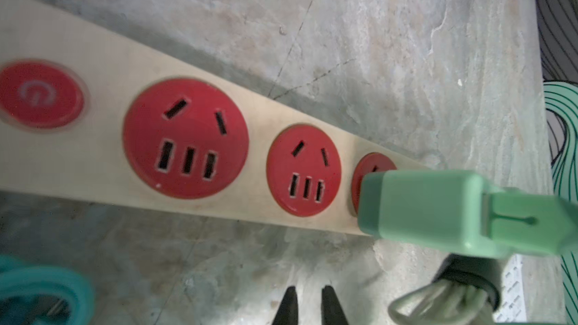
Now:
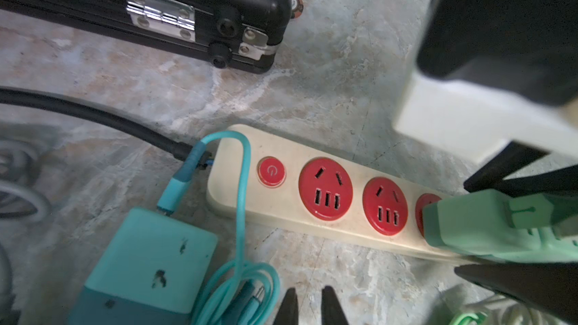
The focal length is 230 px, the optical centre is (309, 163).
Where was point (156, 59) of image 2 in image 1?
out of view
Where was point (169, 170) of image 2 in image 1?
out of view
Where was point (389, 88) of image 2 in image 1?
out of view
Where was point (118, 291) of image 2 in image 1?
out of view
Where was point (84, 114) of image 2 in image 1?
out of view
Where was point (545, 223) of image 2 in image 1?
moved
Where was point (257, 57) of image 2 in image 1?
out of view
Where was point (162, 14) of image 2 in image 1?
out of view
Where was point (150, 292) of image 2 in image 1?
out of view
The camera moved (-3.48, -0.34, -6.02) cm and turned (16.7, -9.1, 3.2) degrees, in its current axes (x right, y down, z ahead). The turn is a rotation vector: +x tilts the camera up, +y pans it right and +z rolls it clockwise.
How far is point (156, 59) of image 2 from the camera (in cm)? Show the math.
In image 1: out of view, so can't triangulate
Estimated depth ≈ 15.7 cm
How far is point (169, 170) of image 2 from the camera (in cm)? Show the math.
In image 1: out of view, so can't triangulate
Estimated depth ≈ 13.8 cm
